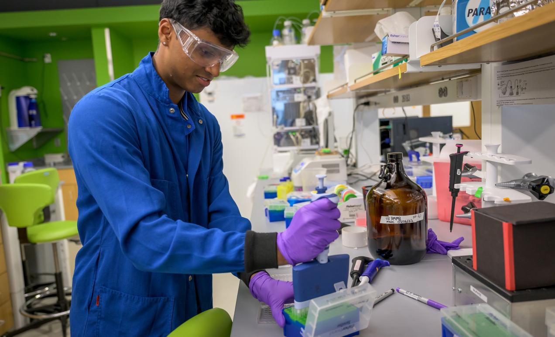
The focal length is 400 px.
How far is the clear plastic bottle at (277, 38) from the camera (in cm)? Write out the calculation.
Opposite edges: (274, 29), (277, 45)
True span ≈ 19.2 cm
Span in pixels = √((277 - 274)² + (45 - 29)²) = 16 px
Depth = focal length × true span / span in pixels = 400 × 19.2 / 16 = 480.0 cm
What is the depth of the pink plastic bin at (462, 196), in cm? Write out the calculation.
Opposite edges: (447, 159), (447, 223)
True span ≈ 26.4 cm
Span in pixels = 223 - 159 = 64 px
Depth = focal length × true span / span in pixels = 400 × 26.4 / 64 = 165.0 cm
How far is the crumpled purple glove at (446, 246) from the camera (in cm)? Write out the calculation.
Opposite edges: (426, 240), (463, 240)
True span ≈ 12.2 cm
Span in pixels = 463 - 426 = 37 px
Depth = focal length × true span / span in pixels = 400 × 12.2 / 37 = 131.9 cm
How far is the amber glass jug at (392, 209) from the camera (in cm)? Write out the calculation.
Opposite edges: (396, 152), (396, 265)
True span ≈ 34.4 cm
Span in pixels = 265 - 152 = 113 px
Depth = focal length × true span / span in pixels = 400 × 34.4 / 113 = 121.8 cm
